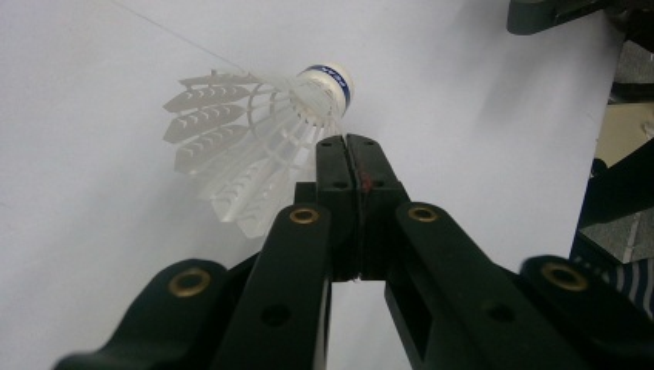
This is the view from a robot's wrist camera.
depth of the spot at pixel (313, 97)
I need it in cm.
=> About 14.6 centimeters.
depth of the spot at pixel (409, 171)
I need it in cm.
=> About 19.1 centimeters.
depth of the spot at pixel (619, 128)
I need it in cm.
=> About 98.6 centimeters.
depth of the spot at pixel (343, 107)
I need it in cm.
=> About 15.2 centimeters.
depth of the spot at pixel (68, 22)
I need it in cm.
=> About 18.2 centimeters.
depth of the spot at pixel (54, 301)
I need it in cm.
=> About 14.8 centimeters.
